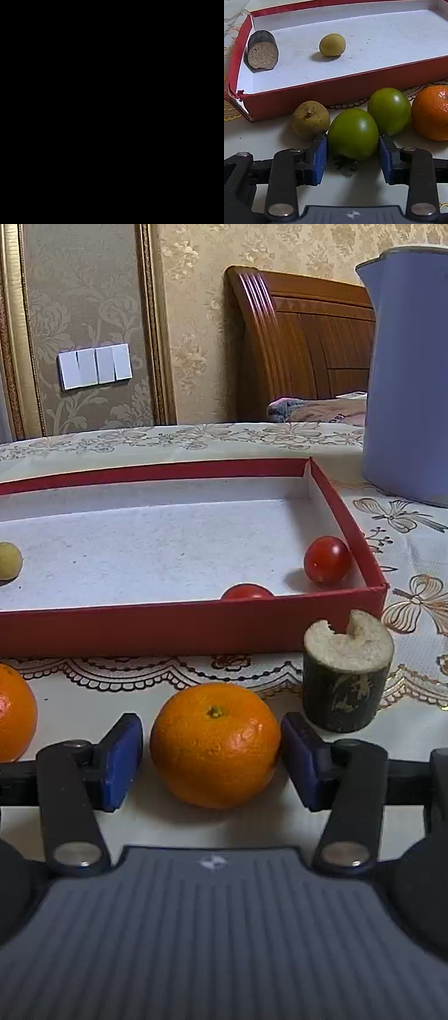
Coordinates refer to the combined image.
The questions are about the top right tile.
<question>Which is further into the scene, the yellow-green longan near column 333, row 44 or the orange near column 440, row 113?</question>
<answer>The yellow-green longan.</answer>
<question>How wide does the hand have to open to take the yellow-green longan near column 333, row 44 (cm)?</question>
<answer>Approx. 2.9 centimetres.</answer>
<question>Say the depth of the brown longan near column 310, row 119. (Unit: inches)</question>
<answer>Approx. 6.4 inches.</answer>
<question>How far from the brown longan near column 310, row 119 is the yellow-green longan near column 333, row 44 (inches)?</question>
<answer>Approx. 4.5 inches.</answer>
